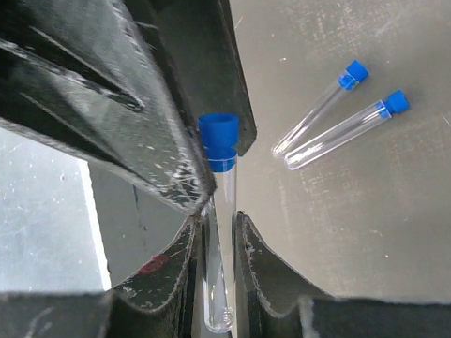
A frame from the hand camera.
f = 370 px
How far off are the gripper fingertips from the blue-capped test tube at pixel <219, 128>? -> Around 44 mm.
